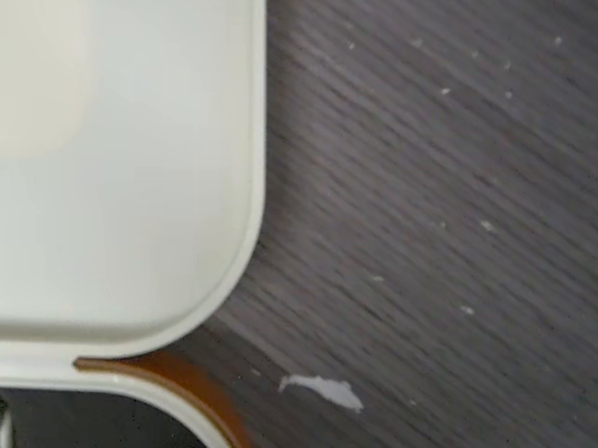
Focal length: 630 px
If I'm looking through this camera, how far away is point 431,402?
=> Around 0.127 meters.
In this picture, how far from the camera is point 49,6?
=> Depth: 0.114 meters.
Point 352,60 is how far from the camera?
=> Around 0.121 meters.
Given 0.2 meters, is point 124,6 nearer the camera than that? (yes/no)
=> Yes
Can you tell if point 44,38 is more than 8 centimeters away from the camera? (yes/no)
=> Yes
